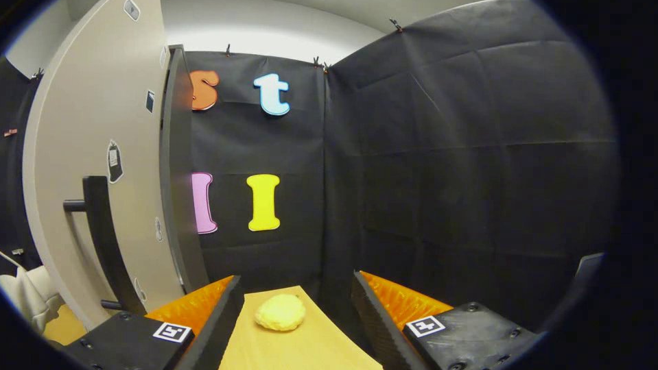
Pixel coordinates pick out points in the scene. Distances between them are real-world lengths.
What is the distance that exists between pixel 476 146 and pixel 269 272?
1.088m

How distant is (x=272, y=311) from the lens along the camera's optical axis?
22.91 inches

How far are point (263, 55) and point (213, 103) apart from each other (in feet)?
1.471

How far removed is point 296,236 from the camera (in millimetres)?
1099

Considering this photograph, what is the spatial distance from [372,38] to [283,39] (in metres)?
0.967

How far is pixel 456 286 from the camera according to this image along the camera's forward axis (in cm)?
54.8

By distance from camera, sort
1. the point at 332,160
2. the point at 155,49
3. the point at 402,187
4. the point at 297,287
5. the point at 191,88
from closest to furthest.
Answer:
the point at 155,49
the point at 191,88
the point at 402,187
the point at 297,287
the point at 332,160

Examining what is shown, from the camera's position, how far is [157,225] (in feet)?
0.967

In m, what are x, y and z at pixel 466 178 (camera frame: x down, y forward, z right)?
(-0.017, 0.555, 0.404)

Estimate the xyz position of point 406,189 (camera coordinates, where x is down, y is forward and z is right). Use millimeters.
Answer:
(19, 737, 271)

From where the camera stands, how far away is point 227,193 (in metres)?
0.917

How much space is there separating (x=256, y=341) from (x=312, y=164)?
3.052ft

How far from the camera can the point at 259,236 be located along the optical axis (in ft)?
3.291

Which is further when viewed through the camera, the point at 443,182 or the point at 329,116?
the point at 329,116

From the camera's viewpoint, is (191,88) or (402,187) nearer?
(191,88)

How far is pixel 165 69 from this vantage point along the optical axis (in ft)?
1.022

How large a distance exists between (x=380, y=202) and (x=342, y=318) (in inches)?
30.28

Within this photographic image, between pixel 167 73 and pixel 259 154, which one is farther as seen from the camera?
pixel 259 154

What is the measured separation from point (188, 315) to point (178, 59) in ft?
1.767

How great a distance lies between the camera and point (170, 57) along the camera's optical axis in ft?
1.058

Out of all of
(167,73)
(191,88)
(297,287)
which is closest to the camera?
(167,73)

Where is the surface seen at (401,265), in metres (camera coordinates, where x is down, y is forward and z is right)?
(0.331, 0.735, 0.276)

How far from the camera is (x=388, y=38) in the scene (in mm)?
707
